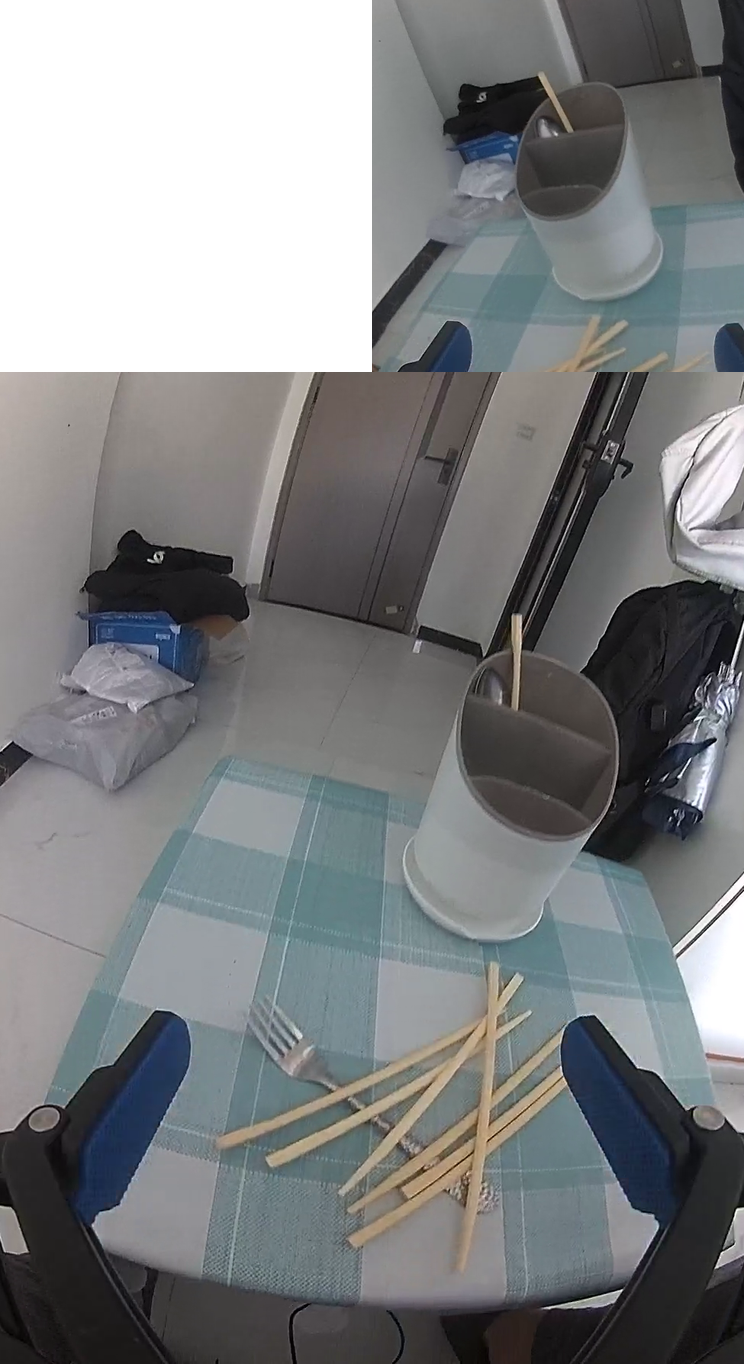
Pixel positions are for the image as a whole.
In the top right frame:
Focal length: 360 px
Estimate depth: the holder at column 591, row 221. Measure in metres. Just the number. 0.276
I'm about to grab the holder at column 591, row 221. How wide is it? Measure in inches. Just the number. 4.1
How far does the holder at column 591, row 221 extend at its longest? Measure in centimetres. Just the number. 20.2
